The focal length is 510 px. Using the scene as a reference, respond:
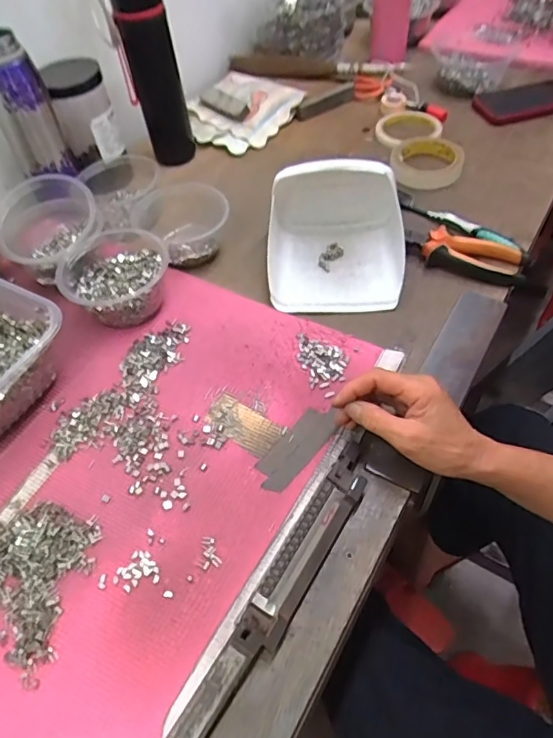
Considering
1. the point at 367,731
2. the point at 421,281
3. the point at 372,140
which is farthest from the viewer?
the point at 372,140

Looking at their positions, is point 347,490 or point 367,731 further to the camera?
point 367,731

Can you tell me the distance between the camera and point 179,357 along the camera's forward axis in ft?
1.750

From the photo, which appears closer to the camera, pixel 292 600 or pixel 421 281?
pixel 292 600

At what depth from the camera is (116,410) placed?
0.498 m

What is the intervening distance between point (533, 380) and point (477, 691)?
2.213ft

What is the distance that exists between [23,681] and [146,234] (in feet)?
1.388

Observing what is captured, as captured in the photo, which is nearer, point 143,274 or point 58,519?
point 58,519

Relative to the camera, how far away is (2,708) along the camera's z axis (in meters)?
0.357

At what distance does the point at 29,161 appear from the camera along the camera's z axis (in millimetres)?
649

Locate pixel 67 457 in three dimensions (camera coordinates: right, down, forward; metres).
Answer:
(-0.193, 0.081, 0.473)

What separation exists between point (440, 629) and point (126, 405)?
0.824 metres

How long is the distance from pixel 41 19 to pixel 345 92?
50.0cm

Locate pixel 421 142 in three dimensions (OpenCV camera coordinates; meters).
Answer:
(0.212, -0.330, 0.748)

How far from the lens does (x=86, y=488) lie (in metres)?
0.453

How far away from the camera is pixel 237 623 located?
37.3cm

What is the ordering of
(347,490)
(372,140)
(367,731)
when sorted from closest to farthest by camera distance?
(347,490)
(367,731)
(372,140)

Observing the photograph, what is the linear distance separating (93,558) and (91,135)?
1.882 ft

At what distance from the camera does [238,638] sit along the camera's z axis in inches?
14.12

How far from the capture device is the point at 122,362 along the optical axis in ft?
1.743

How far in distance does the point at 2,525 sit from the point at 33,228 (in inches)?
13.94

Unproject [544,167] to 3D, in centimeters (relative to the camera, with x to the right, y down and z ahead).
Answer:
(37.1, -27.9, 71.0)

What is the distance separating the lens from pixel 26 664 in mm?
369
